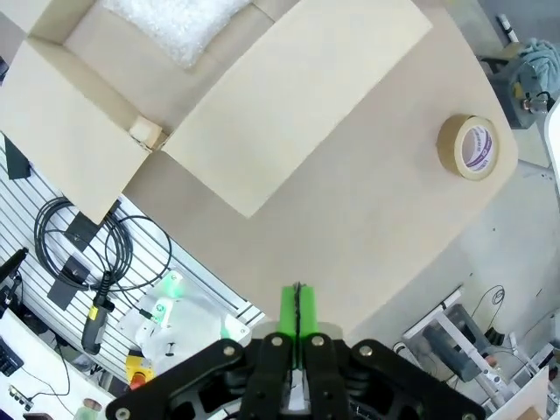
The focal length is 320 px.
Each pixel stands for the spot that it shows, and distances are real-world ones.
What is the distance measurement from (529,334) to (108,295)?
349.0 cm

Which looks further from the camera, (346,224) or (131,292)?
(131,292)

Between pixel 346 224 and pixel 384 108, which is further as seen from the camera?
pixel 346 224

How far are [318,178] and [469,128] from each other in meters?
0.262

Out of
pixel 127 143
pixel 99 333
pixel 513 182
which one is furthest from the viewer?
pixel 513 182

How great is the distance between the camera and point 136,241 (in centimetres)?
60.2

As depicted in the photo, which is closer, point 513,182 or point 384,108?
point 384,108

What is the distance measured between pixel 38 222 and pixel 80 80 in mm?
409

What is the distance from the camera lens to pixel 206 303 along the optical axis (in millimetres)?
656

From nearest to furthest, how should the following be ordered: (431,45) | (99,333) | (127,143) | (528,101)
(127,143)
(431,45)
(99,333)
(528,101)

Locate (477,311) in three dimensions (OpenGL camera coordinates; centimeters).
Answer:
(145.1, -68.5, -191.8)

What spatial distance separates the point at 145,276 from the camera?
24.76 inches

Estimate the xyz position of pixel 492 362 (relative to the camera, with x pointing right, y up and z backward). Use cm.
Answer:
(127.6, -87.2, -143.3)

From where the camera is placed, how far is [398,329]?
71.32 inches

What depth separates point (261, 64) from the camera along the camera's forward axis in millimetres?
306

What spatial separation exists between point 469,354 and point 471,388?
155.3 centimetres

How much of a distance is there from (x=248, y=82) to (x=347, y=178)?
0.228 m

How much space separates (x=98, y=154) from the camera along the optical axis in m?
0.307

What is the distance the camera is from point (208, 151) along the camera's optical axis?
32.8 cm

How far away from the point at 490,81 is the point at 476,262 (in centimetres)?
118.4

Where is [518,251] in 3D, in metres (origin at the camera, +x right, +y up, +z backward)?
(1.731, -0.243, -1.802)

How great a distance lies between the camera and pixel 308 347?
10.9 centimetres

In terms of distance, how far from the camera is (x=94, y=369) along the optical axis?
0.772 metres
